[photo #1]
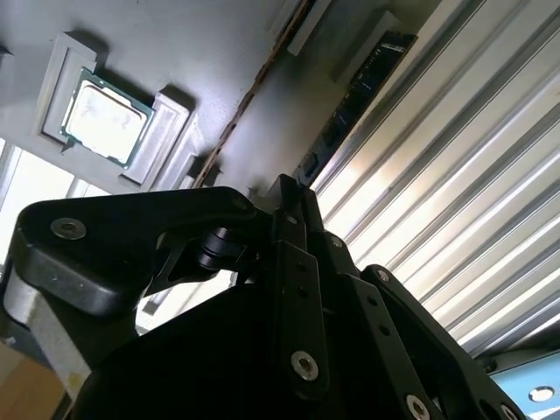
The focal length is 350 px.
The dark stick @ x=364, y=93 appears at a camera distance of 144mm.
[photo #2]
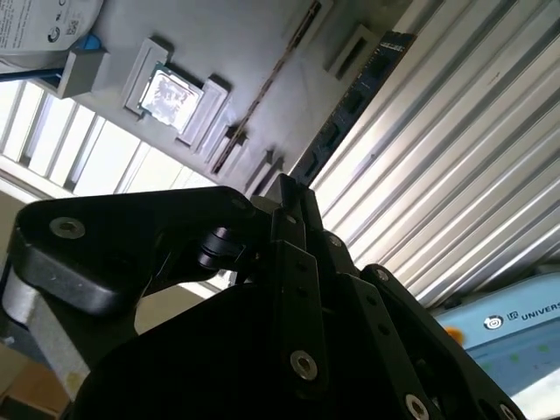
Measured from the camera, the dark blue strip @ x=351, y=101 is 154mm away.
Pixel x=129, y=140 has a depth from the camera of 282mm.
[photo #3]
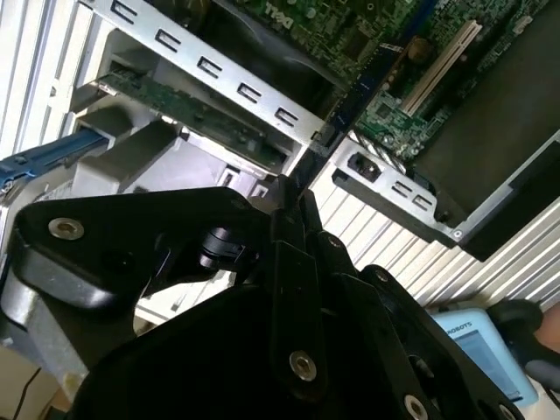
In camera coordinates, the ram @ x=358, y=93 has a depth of 146mm.
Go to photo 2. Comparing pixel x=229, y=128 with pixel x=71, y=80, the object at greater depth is pixel x=229, y=128.
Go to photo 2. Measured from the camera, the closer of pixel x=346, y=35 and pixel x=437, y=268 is pixel x=346, y=35.
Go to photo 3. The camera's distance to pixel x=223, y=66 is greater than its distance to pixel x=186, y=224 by 73mm.
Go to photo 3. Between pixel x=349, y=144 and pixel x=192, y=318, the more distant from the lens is pixel x=349, y=144.
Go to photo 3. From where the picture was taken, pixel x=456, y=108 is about 319mm away.
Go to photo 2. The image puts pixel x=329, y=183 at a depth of 295mm.
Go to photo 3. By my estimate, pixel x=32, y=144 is 371mm from the camera.
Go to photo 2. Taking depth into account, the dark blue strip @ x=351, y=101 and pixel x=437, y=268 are 240mm apart.
